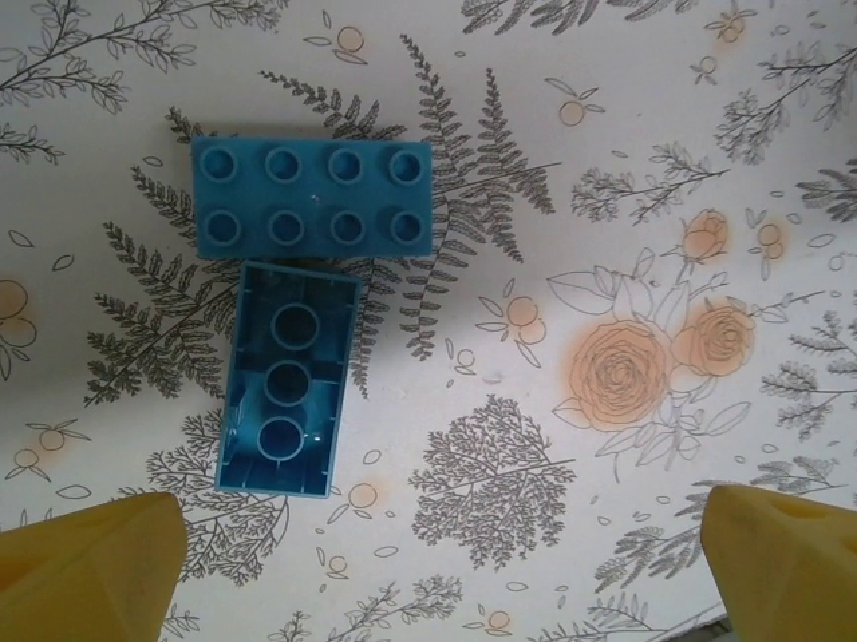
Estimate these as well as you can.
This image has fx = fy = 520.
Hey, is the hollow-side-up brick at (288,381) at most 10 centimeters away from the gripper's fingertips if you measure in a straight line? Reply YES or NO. YES
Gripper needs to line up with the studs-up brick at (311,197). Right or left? left
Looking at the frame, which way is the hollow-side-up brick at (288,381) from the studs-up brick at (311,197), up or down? down
